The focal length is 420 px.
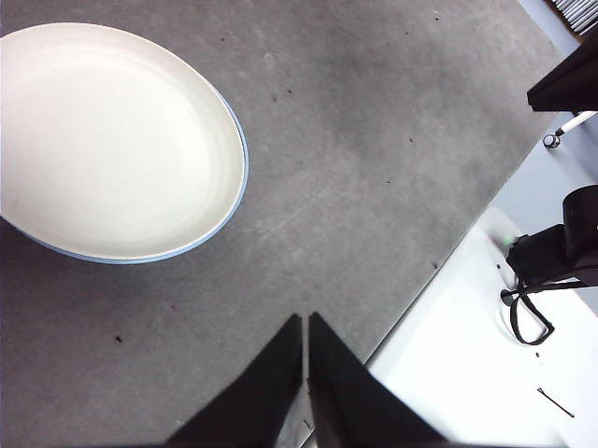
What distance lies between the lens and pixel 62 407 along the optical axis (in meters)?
0.273

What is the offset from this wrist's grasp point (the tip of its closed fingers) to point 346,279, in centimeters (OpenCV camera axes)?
(3.8, 2.4, 28.7)

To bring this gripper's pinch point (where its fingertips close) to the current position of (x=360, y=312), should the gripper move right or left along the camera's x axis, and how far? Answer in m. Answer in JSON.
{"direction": "right", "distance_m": 0.050}

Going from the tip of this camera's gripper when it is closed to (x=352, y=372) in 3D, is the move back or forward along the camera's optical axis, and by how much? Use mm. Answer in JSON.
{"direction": "back", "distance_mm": 36}

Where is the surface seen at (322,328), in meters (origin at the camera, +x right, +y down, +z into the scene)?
(0.004, 0.027, 0.111)

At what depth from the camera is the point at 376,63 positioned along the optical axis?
55.7 centimetres

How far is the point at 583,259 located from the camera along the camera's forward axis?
43.0cm

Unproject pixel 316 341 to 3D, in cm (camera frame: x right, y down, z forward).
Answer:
(0.2, 2.8, 10.3)

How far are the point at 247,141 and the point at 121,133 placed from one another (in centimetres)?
13.5

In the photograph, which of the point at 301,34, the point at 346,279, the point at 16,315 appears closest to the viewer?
the point at 16,315

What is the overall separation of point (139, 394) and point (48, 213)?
0.449 ft

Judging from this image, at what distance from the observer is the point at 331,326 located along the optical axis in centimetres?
38.4

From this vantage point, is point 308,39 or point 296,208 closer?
point 296,208

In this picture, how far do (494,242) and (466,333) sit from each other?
0.450 ft

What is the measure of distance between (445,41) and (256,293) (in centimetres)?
51.5

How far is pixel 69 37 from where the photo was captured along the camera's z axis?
0.292 metres

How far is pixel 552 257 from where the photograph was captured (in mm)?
461

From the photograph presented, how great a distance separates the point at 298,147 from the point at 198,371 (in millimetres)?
239

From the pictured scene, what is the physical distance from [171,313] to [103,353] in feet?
0.172

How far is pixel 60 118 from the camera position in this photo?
0.936ft

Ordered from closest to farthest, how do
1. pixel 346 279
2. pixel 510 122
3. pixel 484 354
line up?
pixel 346 279 < pixel 484 354 < pixel 510 122

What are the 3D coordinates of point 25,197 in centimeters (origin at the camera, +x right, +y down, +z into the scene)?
(-16.4, -1.6, 25.0)

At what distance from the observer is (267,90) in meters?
0.451

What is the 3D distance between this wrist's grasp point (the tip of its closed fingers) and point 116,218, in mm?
200

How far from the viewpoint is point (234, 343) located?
33.9 centimetres

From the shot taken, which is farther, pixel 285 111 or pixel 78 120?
pixel 285 111

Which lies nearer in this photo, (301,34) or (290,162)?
(290,162)
